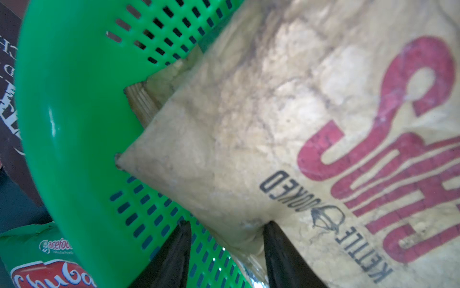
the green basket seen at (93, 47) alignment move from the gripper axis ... 60 mm to the left, 90 mm up
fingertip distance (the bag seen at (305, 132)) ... 69 mm
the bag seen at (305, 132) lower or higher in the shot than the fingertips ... higher
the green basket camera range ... 71 mm
